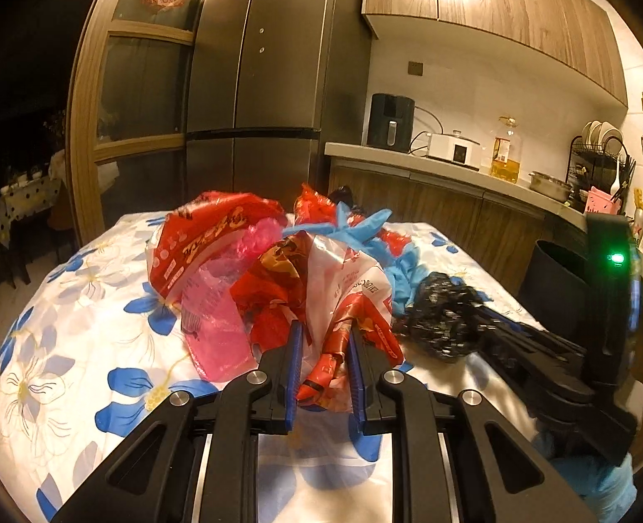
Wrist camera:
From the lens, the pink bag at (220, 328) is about 6.3 inches away.
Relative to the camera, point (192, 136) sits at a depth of 40.8 inches.
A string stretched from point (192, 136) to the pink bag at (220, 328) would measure 48.5 inches.
